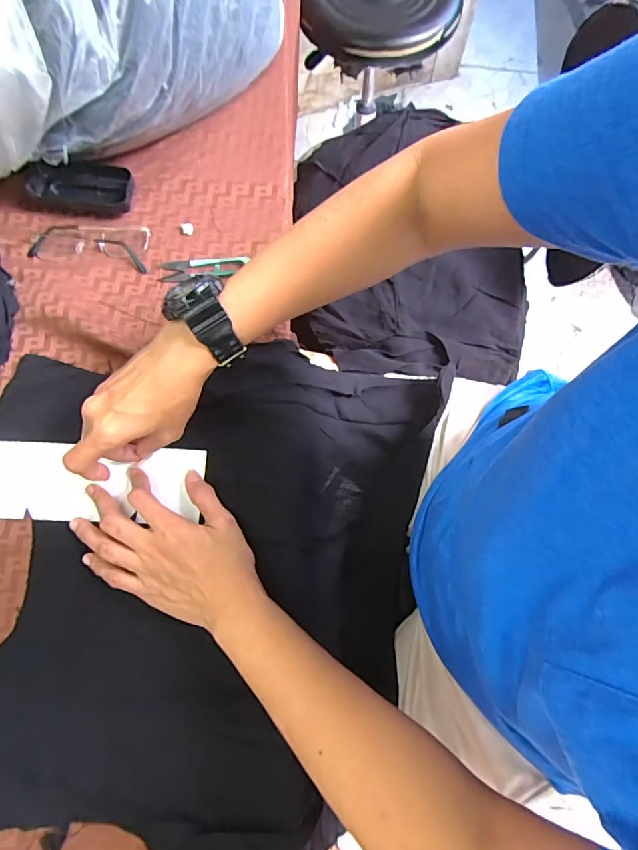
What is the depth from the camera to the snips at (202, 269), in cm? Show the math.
Edges: (159, 267), (249, 260)
Actual span across the view ≈ 9.7 cm
Apparent span = √((249 − 159)² + (267 − 260)²) = 90 px
Focal length ≈ 440 px
Depth = focal length × actual span ÷ apparent span = 440 × 9.7 ÷ 90 = 47.4 cm
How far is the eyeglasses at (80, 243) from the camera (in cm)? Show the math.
Edges: (33, 242), (146, 252)
Actual span across the view ≈ 12.4 cm
Apparent span = √((146 − 33)² + (252 − 242)²) = 113 px
Depth = focal length × actual span ÷ apparent span = 440 × 12.4 ÷ 113 = 48.3 cm
